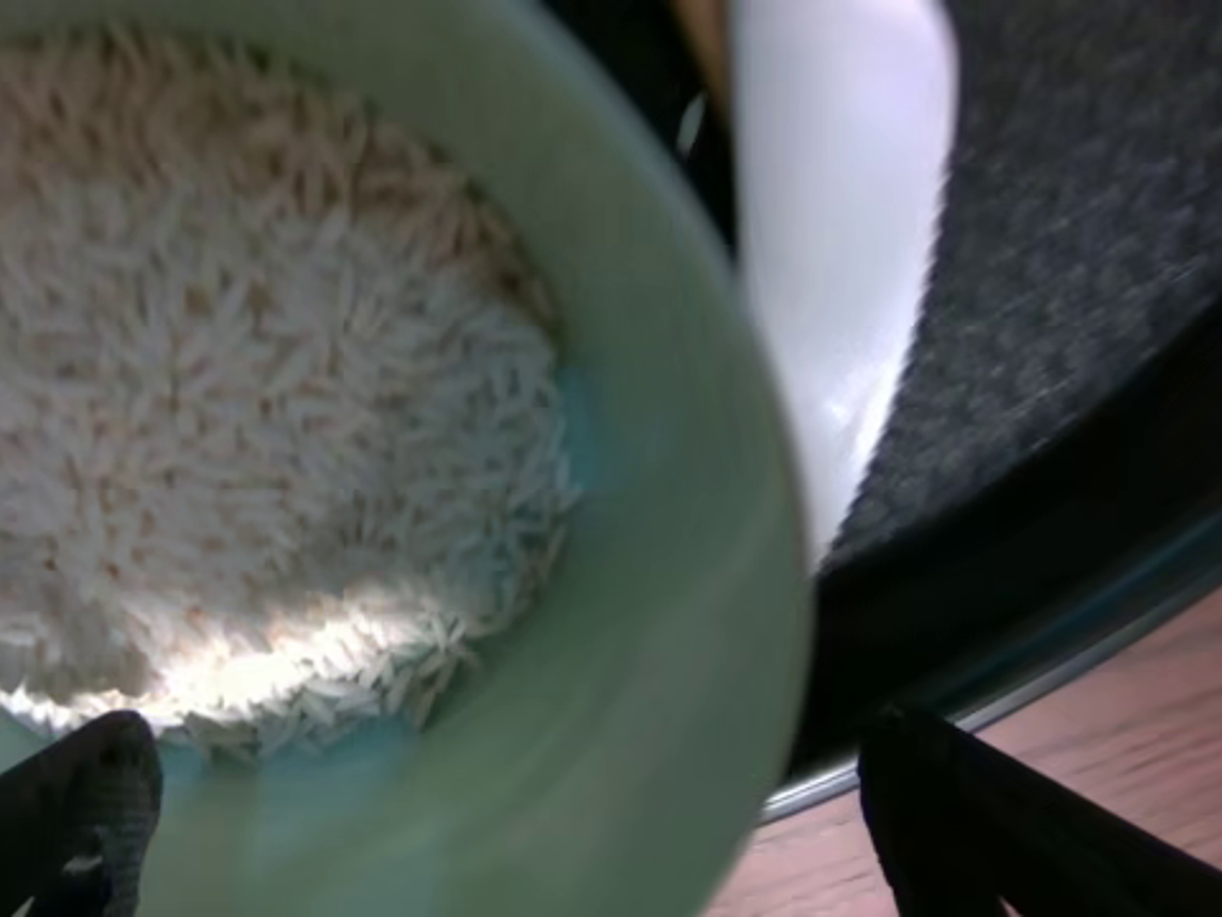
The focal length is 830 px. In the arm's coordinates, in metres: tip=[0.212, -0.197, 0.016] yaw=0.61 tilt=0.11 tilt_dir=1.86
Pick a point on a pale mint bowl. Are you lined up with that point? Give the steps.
Pale mint bowl: at (566, 803)
Spot straight below the gripper: (504, 712)
Offset right in the image ~ 0.006 m
Offset up in the image ~ -0.002 m
Image right, in the arm's axes = (cos(yaw), sin(yaw)) = (cos(0.61), sin(0.61)) = (0.820, 0.573)
Image up, in the arm's axes = (-sin(yaw), cos(yaw)) = (-0.573, 0.820)
Move = offset right * image right + offset up * image up = 0.006 * (0.820, 0.573) + (-0.002) * (-0.573, 0.820) = (0.006, 0.002) m
Target = tip + move = (0.212, -0.197) + (0.006, 0.002) = (0.218, -0.195) m
Length of the move = sqrt(0.006**2 + 0.002**2) = 0.006 m
Lined up (within 0.02 m)? 0.006 < 0.02, so yes
